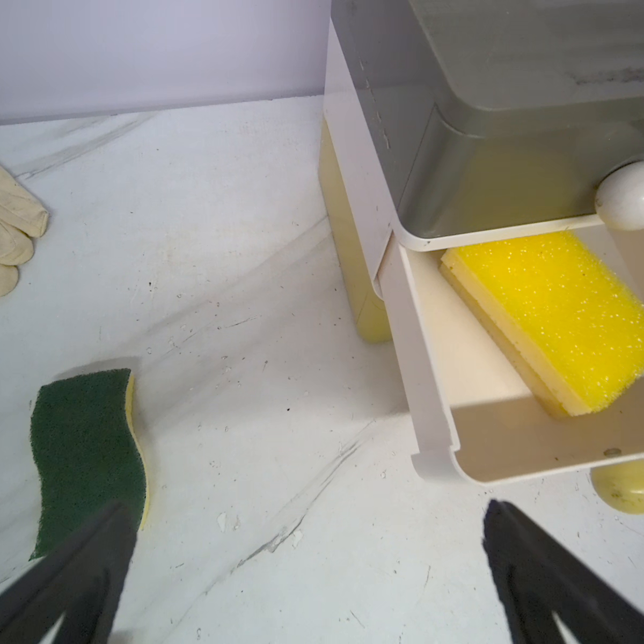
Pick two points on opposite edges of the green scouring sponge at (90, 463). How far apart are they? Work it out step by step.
True size: about 7.5 cm
Edge pixels: (35, 464), (144, 463)
Apparent size = sqrt((144 - 35)^2 + (464 - 463)^2) = 109 px
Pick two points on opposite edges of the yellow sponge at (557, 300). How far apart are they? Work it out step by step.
True size: about 7.8 cm
Edge pixels: (503, 351), (600, 261)
Apparent size = sqrt((600 - 503)^2 + (351 - 261)^2) = 132 px
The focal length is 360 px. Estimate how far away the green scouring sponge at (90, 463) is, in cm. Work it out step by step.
Depth = focal length * true size / apparent size = 360 * 7.5 / 109 = 24.8 cm
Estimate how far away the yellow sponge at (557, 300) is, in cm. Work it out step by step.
Depth = focal length * true size / apparent size = 360 * 7.8 / 132 = 21.3 cm
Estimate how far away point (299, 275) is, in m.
0.347
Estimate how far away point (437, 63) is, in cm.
13.7
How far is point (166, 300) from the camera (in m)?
0.331
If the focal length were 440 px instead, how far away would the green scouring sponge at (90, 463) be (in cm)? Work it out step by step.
Depth = focal length * true size / apparent size = 440 * 7.5 / 109 = 30.3 cm
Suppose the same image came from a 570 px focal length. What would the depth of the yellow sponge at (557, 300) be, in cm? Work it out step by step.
Depth = focal length * true size / apparent size = 570 * 7.8 / 132 = 33.7 cm
